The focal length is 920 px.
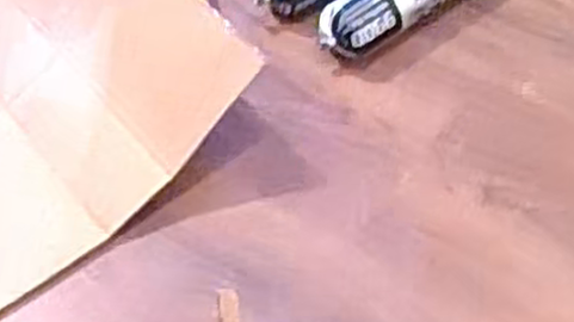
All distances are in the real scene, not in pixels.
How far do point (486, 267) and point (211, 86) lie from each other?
0.672ft

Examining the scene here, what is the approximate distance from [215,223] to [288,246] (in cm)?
5.1

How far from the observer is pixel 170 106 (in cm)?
60.3

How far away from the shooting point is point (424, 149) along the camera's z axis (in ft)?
2.052

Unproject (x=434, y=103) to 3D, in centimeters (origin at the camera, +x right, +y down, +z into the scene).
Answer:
(10.5, -4.1, 64.8)

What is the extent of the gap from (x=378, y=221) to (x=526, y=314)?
108mm

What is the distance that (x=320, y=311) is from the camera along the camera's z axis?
0.564 meters

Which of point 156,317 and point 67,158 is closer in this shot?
point 156,317

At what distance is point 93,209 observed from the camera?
1.967ft

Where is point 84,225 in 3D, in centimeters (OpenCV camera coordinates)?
(-13.0, 4.2, 59.7)

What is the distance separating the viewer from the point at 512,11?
2.260ft

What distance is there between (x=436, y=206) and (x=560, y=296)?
0.312 feet

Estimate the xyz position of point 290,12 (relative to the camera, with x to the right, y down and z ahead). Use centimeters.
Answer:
(0.3, -11.3, 69.3)

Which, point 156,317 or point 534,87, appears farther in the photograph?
point 534,87

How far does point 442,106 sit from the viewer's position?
2.121 feet

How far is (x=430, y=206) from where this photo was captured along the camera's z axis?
595 millimetres

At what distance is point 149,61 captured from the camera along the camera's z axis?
0.623 metres

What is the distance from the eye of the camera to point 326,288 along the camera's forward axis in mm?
573

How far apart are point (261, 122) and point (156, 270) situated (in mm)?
129

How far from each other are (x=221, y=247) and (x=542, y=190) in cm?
21.0

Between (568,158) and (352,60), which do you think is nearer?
(568,158)
